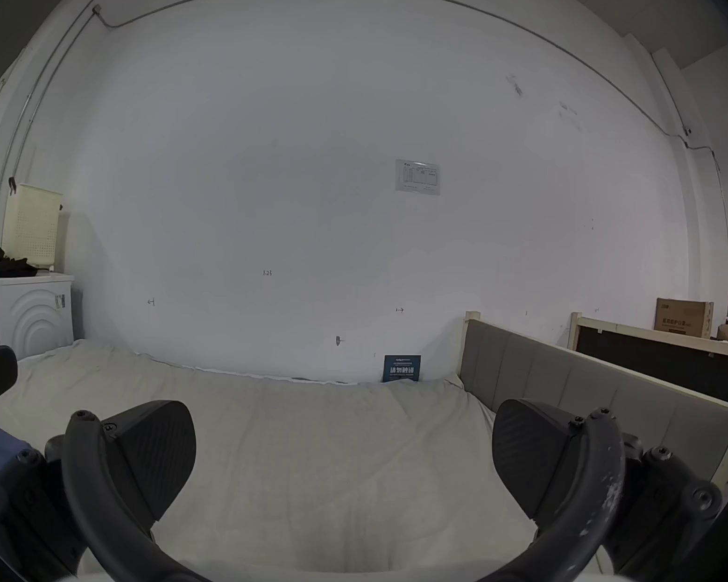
- Is the surface at column 405, row 312 farther from the camera than the surface at column 509, row 379, or is it the other way around?
= surface at column 405, row 312
- Measured from the camera, is the surface at column 206, row 349 farther than the surface at column 483, row 420?
= Yes
- The surface at column 247, row 313 — depth in centimetres?
= 112
- Estimate the true distance between the surface at column 405, row 312 and the surface at column 173, row 349. (in centimetres)
= 116
- How far away does the surface at column 173, row 349 sit from the point where this was shot in centimetres?
= 108
- Tell me the distance from the camera to the surface at column 176, row 290. (in centimetres)
= 107
